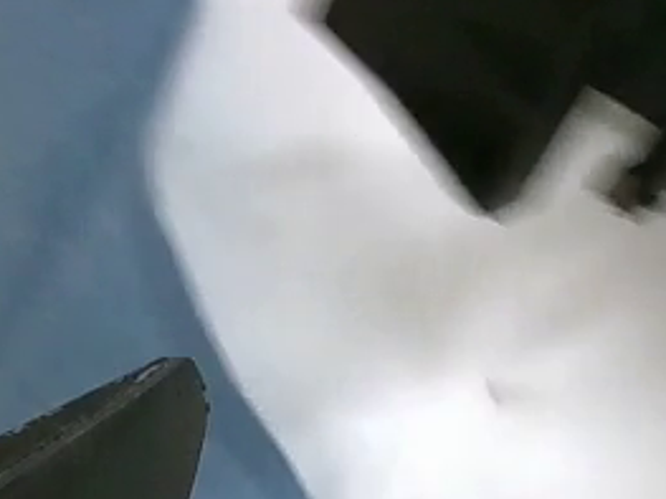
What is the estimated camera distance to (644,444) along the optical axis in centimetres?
41.0

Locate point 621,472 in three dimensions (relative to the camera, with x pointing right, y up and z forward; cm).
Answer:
(12.2, -9.5, 40.5)

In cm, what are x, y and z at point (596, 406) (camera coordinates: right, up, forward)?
(11.2, -6.7, 40.9)

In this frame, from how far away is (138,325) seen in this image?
0.344 m

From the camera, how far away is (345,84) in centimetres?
38.0

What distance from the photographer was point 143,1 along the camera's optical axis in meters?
0.358

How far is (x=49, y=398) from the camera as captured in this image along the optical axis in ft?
1.134

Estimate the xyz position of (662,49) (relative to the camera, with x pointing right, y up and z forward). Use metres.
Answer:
(0.070, 0.043, 0.203)

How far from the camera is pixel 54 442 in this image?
0.378 feet

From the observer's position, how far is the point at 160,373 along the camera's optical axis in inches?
5.71

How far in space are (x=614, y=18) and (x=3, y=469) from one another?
148mm

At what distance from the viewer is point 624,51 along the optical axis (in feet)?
0.666

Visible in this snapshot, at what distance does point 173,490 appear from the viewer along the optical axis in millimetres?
147
